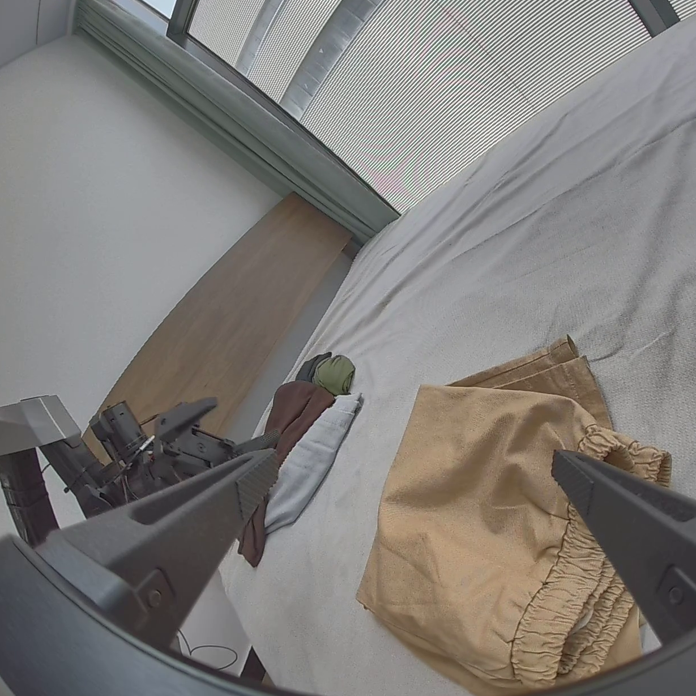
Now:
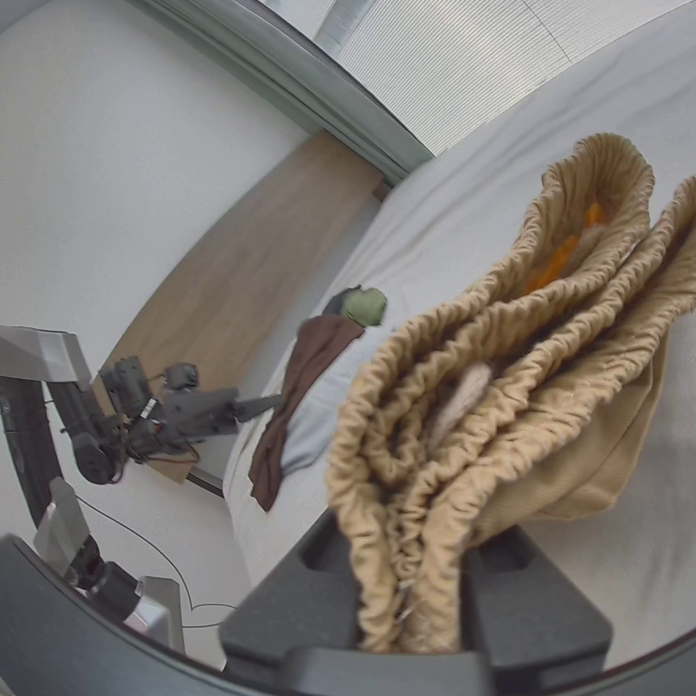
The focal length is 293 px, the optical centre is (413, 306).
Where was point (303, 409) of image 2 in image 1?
[282, 473]
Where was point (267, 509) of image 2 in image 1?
[254, 564]
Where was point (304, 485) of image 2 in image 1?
[287, 542]
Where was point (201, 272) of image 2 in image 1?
[179, 337]
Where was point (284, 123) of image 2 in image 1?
[256, 186]
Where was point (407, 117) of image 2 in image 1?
[372, 179]
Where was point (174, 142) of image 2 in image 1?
[151, 206]
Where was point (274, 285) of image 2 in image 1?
[250, 348]
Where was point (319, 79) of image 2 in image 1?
[288, 145]
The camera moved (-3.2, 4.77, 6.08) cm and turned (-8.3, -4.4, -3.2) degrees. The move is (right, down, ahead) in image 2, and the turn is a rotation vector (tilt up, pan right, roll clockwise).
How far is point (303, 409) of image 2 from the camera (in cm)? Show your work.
Same point in image 1: (282, 473)
Lens distortion: too large to triangulate
Estimated depth: about 46.0 cm
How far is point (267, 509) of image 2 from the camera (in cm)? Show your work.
Same point in image 1: (254, 564)
Lens distortion: too large to triangulate
Estimated depth: about 40.7 cm
